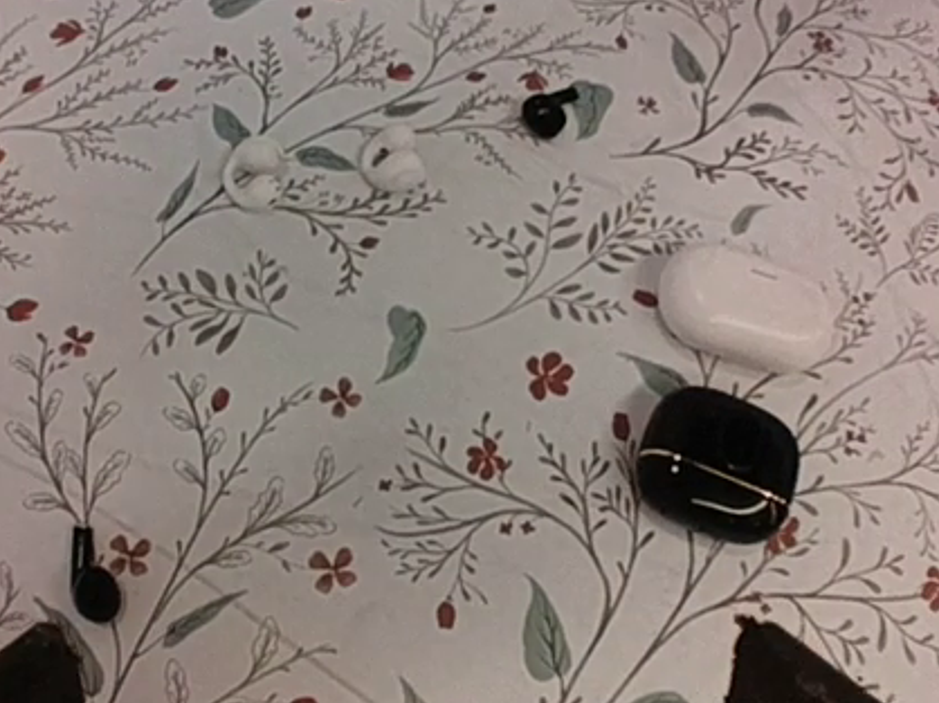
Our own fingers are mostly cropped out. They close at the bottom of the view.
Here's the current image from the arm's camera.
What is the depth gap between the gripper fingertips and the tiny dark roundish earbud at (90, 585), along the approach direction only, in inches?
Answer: approximately 3.2in
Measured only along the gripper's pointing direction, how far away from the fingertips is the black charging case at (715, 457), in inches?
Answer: approximately 4.3in
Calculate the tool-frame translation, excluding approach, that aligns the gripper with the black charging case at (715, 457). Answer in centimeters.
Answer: right 9.3cm / down 5.0cm
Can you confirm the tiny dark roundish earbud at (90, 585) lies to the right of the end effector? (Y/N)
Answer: N
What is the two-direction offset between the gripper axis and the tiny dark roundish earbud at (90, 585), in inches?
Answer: left 3.6in / down 3.1in
